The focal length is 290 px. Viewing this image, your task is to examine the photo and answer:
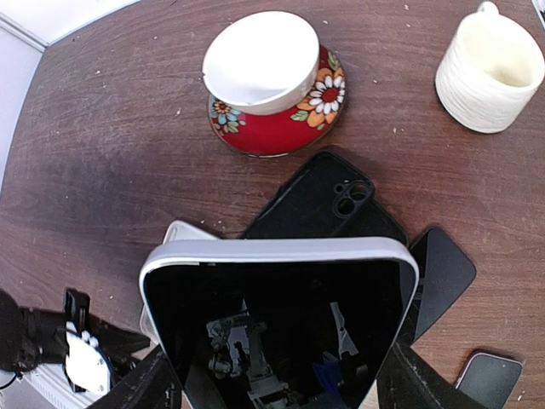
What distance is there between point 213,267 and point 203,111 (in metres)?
0.313

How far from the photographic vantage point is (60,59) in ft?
1.648

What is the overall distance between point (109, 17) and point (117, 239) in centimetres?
49.5

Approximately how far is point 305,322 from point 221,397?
0.049m

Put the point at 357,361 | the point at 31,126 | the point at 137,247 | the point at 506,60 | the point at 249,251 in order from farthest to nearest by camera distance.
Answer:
the point at 31,126, the point at 137,247, the point at 506,60, the point at 357,361, the point at 249,251

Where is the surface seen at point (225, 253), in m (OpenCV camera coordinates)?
(-0.012, 0.012, 0.066)

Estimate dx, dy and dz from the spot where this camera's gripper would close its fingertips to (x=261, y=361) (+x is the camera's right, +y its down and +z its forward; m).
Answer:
(-0.007, 0.000, -0.003)

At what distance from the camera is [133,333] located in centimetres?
27.6

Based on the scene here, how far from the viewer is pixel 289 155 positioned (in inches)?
11.87

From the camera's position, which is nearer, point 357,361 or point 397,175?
point 357,361

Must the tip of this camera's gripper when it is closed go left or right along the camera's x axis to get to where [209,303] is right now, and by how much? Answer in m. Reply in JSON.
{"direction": "left", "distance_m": 0.021}

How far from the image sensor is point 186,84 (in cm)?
35.8

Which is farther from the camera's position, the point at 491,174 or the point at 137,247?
the point at 137,247

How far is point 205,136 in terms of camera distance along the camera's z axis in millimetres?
334

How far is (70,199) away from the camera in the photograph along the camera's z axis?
392 mm

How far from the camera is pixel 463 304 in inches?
9.00

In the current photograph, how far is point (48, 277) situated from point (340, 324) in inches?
20.69

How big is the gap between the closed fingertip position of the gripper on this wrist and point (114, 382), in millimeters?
171

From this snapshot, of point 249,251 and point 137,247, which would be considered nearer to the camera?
point 249,251

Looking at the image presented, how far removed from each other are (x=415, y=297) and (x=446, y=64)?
226mm

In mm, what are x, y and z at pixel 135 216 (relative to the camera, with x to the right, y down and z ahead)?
(-183, 19, 344)

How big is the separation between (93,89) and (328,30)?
41.3cm

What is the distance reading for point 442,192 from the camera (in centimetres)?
25.2

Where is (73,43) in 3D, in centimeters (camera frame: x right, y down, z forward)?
(-48.5, -38.0, 49.7)

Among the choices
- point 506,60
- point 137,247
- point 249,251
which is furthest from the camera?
point 137,247

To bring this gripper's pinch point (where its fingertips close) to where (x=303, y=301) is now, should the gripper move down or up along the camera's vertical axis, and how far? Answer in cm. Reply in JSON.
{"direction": "up", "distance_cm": 2.7}

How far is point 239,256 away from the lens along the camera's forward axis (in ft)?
0.217
